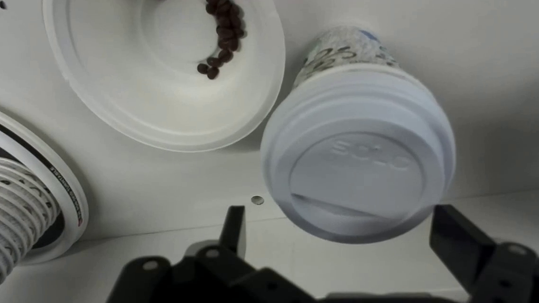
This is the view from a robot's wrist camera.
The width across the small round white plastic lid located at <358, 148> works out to 8 cm.
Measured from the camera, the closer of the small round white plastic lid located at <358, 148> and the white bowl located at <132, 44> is the small round white plastic lid.
